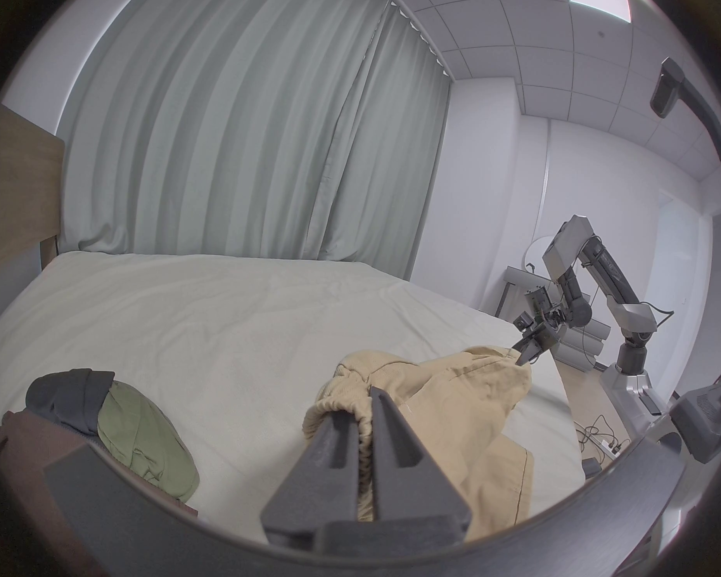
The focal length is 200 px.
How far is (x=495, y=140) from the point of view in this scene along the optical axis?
1.591 m

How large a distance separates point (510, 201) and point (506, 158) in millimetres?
656

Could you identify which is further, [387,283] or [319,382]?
[387,283]

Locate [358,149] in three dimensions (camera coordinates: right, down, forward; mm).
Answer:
(-11, -998, 1269)

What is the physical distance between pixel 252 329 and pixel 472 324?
2.672 feet

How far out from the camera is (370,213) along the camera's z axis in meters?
1.557

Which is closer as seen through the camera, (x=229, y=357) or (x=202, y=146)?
(x=229, y=357)

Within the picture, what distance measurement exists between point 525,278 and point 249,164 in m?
2.594

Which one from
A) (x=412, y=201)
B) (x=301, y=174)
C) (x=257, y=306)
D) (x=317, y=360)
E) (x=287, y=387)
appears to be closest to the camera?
(x=287, y=387)

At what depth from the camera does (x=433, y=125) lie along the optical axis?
171.2 centimetres

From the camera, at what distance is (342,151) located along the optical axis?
3.794ft

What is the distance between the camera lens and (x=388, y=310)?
73.9 cm

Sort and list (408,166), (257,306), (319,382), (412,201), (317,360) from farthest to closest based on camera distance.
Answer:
(412,201) > (408,166) > (257,306) > (317,360) > (319,382)

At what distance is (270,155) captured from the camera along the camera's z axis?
0.909 m

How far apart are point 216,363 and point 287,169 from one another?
1116 millimetres

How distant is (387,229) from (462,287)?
1016 mm

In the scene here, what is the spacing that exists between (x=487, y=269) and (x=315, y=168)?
2010mm

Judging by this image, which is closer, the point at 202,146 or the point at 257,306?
the point at 257,306

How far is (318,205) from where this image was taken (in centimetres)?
123.2

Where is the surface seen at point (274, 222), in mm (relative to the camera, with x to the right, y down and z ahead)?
(-518, -396, 1114)

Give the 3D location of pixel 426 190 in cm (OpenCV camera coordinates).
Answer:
(70.8, -105.8, 197.9)

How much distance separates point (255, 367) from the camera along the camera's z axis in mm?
305

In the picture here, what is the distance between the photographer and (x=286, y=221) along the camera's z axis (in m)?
1.164
